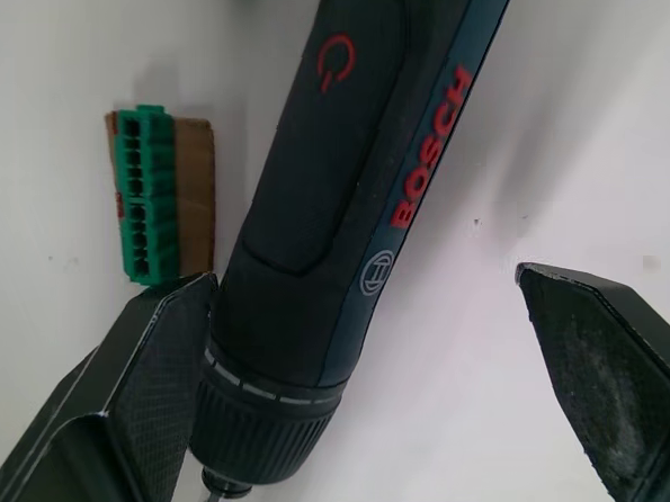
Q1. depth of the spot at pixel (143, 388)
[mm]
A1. About 65 millimeters.

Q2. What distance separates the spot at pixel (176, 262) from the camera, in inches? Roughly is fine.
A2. It's roughly 5 inches from the lens.

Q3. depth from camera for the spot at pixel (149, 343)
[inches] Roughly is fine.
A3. Looks like 3 inches.

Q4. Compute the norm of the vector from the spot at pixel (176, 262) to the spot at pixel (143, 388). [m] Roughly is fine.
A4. Close to 0.07 meters.

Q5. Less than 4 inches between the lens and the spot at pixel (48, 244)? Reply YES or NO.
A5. NO

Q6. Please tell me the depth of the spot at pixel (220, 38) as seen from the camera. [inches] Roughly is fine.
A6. About 5 inches.

